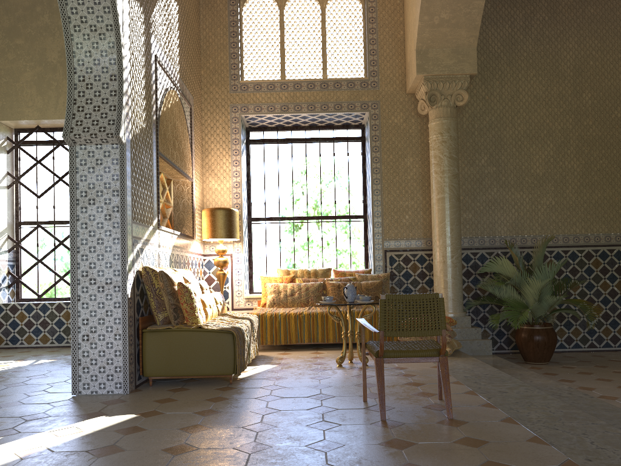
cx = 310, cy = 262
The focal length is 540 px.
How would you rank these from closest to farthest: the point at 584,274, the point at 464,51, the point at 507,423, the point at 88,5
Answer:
the point at 507,423 → the point at 88,5 → the point at 464,51 → the point at 584,274

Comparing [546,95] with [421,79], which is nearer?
[421,79]

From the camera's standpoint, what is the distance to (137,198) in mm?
7246

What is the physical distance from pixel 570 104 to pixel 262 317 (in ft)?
26.6

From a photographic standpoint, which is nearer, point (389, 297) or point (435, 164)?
point (389, 297)

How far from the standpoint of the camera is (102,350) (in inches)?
261

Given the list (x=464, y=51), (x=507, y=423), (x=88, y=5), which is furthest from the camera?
(x=464, y=51)

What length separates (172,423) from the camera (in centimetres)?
523

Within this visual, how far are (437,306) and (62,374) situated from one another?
599 cm

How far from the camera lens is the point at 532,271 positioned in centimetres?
1090

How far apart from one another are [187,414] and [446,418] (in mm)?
2622

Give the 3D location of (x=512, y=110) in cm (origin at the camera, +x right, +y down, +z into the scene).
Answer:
(442, -334, 1174)

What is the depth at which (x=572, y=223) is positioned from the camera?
1168cm

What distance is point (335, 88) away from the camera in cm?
1176

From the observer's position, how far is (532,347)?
397 inches

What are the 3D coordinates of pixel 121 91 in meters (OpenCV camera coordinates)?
(-2.34, -2.12, 6.66)

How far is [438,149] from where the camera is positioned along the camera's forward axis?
1085 cm

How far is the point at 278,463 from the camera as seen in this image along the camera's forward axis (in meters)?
4.02

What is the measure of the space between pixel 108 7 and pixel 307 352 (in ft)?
20.7

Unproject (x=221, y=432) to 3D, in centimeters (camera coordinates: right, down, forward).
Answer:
(-81, 154, 487)

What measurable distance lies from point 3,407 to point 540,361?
346 inches

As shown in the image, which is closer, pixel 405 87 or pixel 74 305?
pixel 74 305

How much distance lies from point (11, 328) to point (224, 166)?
5799 millimetres
